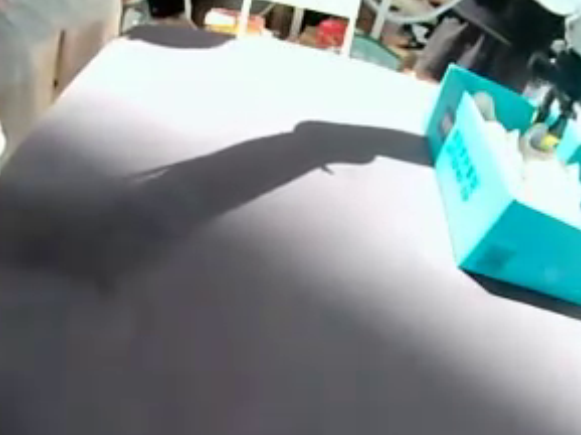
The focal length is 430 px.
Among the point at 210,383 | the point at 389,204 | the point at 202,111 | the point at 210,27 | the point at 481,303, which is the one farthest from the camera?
the point at 210,27

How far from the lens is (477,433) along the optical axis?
38.1 cm

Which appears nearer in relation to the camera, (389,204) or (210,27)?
(389,204)

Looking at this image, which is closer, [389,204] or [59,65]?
[389,204]

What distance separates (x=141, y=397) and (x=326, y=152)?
451 millimetres

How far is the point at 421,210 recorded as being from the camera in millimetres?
608

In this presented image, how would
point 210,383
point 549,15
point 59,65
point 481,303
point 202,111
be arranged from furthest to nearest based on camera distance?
1. point 549,15
2. point 59,65
3. point 202,111
4. point 481,303
5. point 210,383

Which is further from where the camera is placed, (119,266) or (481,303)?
(481,303)

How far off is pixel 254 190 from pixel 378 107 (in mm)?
377

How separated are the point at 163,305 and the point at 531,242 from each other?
1.494ft

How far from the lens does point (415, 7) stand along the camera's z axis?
277.7cm

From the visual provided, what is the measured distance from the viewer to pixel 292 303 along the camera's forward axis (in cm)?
44.4

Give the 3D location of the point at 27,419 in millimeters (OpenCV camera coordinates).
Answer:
(-236, 169, 291)

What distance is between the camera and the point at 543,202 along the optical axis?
0.609m

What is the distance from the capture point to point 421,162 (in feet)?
2.303

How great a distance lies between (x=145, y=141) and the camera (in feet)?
1.915

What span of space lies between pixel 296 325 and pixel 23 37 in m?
0.936

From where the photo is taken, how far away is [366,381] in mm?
398

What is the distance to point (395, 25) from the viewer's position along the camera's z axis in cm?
303.4

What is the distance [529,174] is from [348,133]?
32.1cm

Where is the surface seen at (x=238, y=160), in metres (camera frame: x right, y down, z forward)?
(-0.072, -0.082, 0.591)

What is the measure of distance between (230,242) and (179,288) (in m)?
0.086

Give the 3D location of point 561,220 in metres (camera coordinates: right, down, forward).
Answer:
(0.339, -0.016, 0.455)
